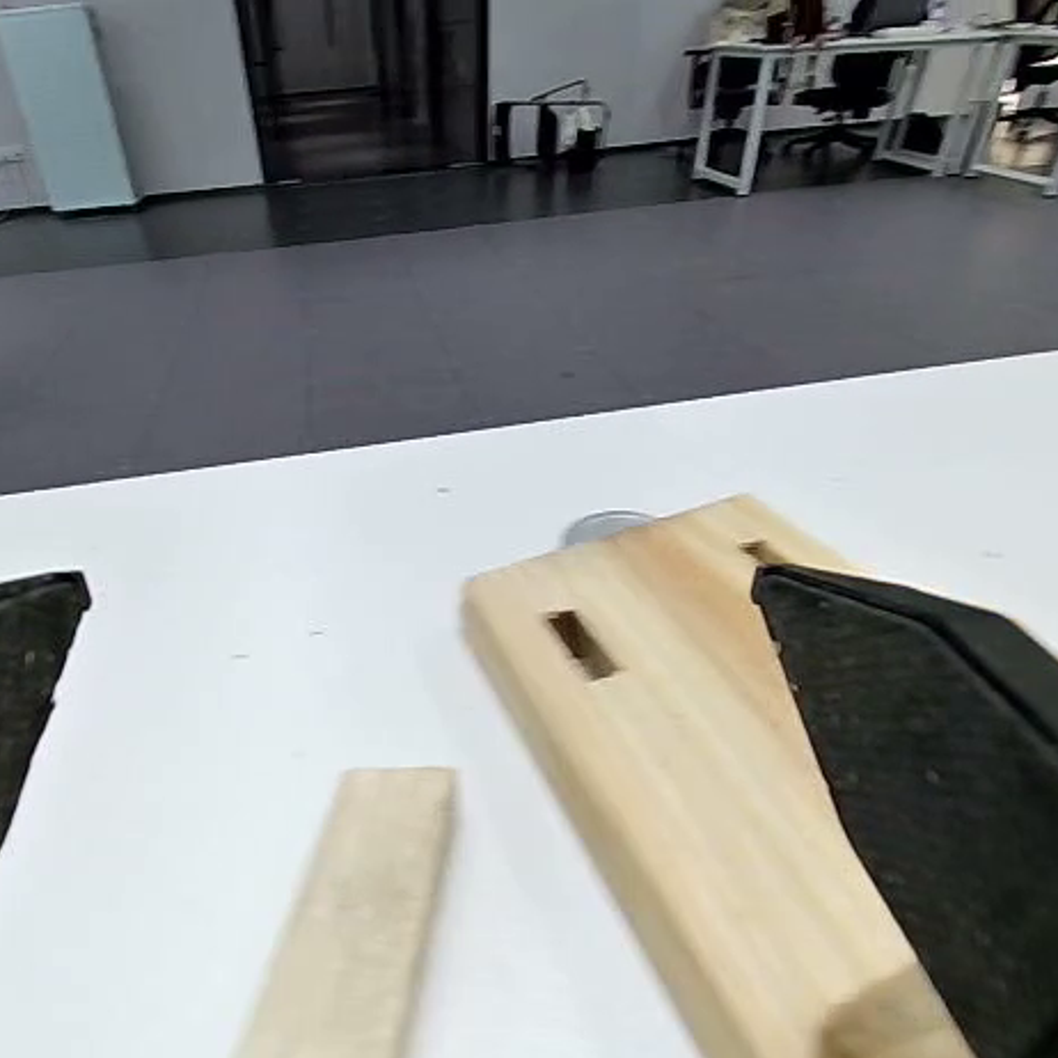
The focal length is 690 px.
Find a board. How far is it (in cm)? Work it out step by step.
Pixel: (340, 997)
Endpoints: (290, 922), (424, 950)
Size in the image = √((424 − 290)² + (950 − 922)²) = 137 px
Actual size ≈ 3.8 cm
Depth = focal length × actual size ÷ size in the image = 690 × 3.8 ÷ 137 = 19.1 cm
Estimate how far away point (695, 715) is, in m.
0.234
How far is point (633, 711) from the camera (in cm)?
23.7
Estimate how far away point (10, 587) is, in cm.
8.4
